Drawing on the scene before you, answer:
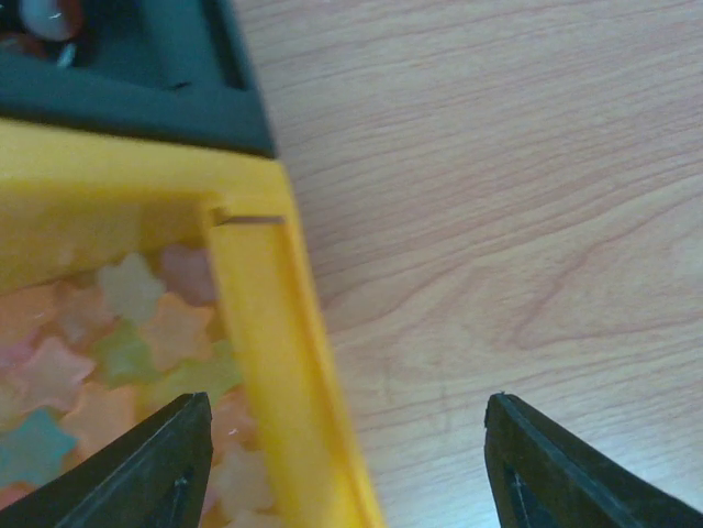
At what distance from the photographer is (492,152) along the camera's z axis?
150mm

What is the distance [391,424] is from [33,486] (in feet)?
0.337

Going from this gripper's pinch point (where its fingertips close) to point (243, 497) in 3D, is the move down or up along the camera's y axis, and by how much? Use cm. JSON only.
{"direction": "down", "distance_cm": 3.3}

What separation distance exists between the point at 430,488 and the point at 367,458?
0.077ft

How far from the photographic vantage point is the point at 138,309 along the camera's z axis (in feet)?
0.401

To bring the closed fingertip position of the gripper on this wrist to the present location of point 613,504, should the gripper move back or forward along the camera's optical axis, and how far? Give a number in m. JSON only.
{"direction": "back", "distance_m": 0.042}

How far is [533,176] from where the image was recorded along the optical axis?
15.1 centimetres

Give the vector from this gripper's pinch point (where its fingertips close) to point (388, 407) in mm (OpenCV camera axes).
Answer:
(13, 11, 44)

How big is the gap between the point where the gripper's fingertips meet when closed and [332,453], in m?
0.012

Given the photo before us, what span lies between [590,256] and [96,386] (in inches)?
6.48

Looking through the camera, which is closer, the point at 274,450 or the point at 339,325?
the point at 274,450

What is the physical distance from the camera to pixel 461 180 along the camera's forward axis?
148 mm

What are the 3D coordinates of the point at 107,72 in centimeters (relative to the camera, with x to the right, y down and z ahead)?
(-7.5, -6.0, 13.2)

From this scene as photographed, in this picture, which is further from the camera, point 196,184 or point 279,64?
point 279,64

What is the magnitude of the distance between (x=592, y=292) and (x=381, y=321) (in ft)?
0.253

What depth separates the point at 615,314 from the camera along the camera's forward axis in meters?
0.152

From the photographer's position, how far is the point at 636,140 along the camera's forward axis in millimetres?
157

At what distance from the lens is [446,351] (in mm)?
143

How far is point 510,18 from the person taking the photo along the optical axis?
0.505ft

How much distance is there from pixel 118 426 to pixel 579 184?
0.554ft

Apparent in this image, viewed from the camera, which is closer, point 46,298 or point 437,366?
point 46,298

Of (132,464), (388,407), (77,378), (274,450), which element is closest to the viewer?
(132,464)

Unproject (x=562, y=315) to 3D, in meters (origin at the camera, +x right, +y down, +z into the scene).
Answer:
(0.075, 0.017, 0.149)

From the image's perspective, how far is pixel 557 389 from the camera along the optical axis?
147 millimetres

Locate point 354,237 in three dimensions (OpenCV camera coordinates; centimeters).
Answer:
(0.2, -1.0, 14.1)

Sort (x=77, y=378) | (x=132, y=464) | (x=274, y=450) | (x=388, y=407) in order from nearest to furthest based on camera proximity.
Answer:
(x=132, y=464), (x=274, y=450), (x=77, y=378), (x=388, y=407)
